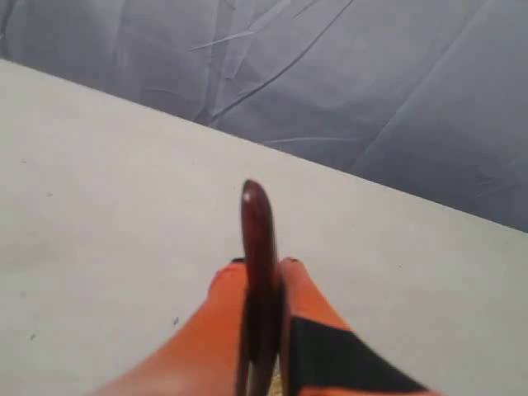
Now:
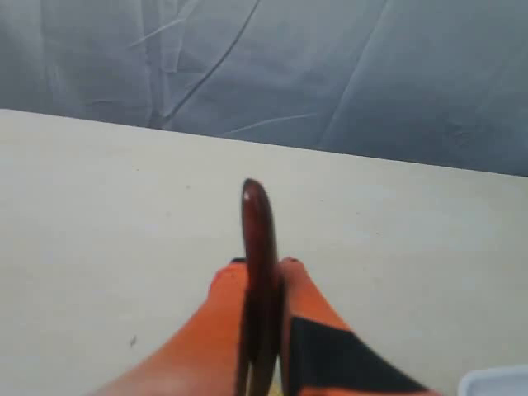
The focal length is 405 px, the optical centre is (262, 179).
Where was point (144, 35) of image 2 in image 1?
[213, 40]
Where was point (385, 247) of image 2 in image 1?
[404, 285]
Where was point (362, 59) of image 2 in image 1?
[410, 99]
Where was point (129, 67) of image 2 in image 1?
[192, 65]
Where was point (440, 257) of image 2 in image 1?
[453, 304]
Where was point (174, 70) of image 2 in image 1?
[232, 76]
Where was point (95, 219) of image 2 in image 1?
[152, 210]
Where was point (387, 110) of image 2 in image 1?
[422, 149]
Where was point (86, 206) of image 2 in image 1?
[145, 196]
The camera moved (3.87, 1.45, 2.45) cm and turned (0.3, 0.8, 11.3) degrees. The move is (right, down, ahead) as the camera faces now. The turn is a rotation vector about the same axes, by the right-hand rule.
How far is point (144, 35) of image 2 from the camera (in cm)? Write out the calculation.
In image 1: (213, 40)
Lens distortion: small
Without the rotation = (213, 40) rotated by (-0.3, -0.8, -11.3) degrees = (181, 55)
Shift in x = 181 - 144 = 37 px
Pixels from centre = 181 - 262 = -81 px
Depth = (focal length * move right - pixels from centre * move ahead) / shift = (405 * 3.87 - (-81) * 2.45) / 37 = (1567.35 - (-198.45)) / 37 = 1765.8 / 37 = 47.7 cm
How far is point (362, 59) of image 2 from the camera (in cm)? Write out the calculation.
In image 1: (410, 99)
Lens distortion: small
Without the rotation = (410, 99) rotated by (-0.3, -0.8, -11.3) degrees = (385, 75)
Shift in x = 385 - 362 = 23 px
Pixels from centre = 385 - 262 = 123 px
Depth = (focal length * move right - pixels from centre * move ahead) / shift = (405 * 3.87 - 123 * 2.45) / 23 = (1567.35 - 301.35) / 23 = 1266 / 23 = 55.0 cm
